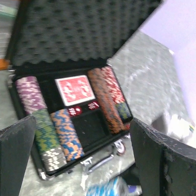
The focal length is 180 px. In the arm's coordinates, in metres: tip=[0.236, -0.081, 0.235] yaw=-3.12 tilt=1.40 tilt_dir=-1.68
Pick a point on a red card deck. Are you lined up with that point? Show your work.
Red card deck: pixel (75, 90)
Spot straight below the gripper: (9, 154)
Offset right in the picture ≈ 0.111 m
Offset up in the picture ≈ 0.156 m
Picture right, in the arm's axes = (cos(yaw), sin(yaw)) = (cos(-3.12), sin(-3.12)) = (-1.000, -0.022)
Picture up, in the arm's axes = (-sin(yaw), cos(yaw)) = (0.022, -1.000)
Move = offset right * picture right + offset up * picture up = 0.111 * (-1.000, -0.022) + 0.156 * (0.022, -1.000) = (-0.108, -0.158) m
Goal = tip + move = (0.236, -0.081) + (-0.108, -0.158) = (0.128, -0.239) m
Distance to move = sqrt((-0.108)^2 + (-0.158)^2) = 0.191 m
Lined up (within 0.02 m)? 0.191 >= 0.02, so no
